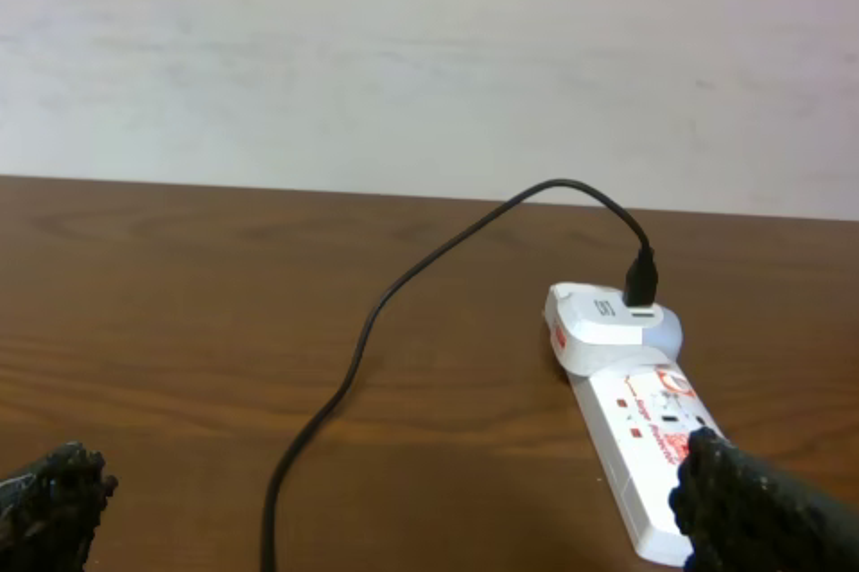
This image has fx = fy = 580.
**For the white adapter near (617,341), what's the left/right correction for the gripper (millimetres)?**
It comes to 137 mm right.

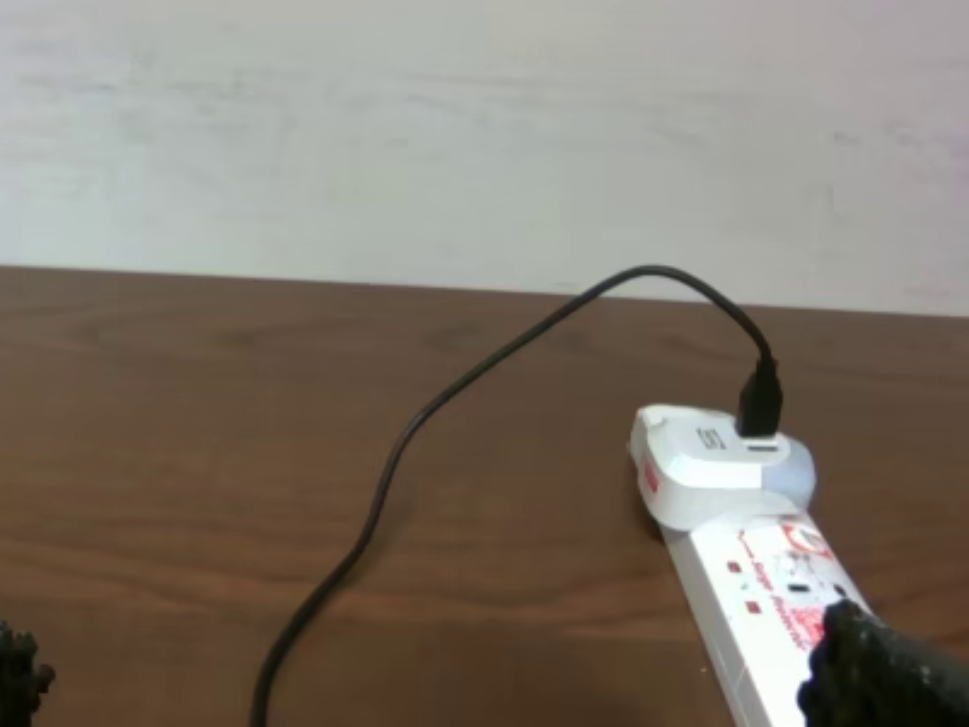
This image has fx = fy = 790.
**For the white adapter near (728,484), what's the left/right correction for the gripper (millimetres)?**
It comes to 137 mm right.

